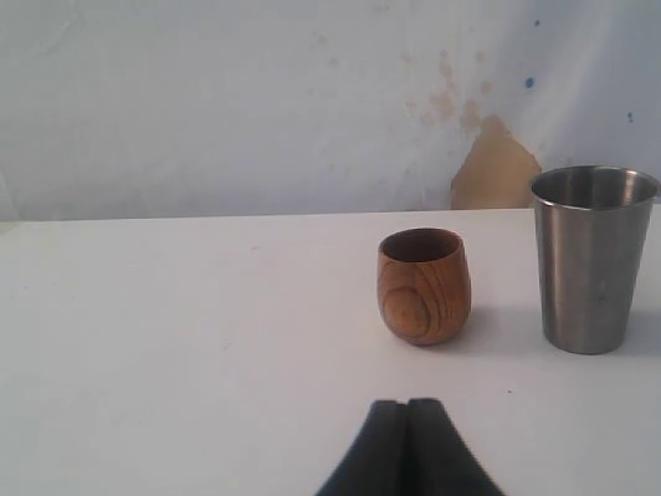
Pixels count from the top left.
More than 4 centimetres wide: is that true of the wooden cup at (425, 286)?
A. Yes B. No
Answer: A
